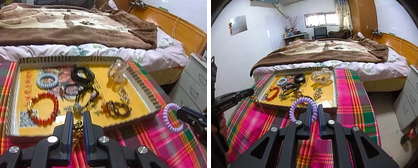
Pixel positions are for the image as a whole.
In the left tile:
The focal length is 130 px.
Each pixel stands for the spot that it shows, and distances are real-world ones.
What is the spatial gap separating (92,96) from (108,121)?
2.51 inches

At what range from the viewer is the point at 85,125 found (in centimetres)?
10.4

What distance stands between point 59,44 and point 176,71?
3.148ft

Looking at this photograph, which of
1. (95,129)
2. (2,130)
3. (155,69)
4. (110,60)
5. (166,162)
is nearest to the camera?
(95,129)

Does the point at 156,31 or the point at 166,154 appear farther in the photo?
the point at 156,31

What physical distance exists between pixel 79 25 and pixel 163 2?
1509 mm

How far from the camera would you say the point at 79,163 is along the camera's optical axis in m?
0.17

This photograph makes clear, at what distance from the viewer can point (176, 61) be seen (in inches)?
36.58

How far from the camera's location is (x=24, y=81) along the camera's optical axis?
10.58 inches

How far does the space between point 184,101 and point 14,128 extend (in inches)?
46.94

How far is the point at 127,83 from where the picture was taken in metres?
0.38

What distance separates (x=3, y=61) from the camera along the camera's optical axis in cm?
41.1

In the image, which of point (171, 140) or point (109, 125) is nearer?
point (109, 125)

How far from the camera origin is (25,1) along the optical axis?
1680 mm

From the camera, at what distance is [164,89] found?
1148mm

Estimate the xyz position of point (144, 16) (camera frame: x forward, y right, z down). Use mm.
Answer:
(1759, 709, -1062)

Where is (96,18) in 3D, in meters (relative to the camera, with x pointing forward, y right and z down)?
(1.300, -0.047, -0.742)
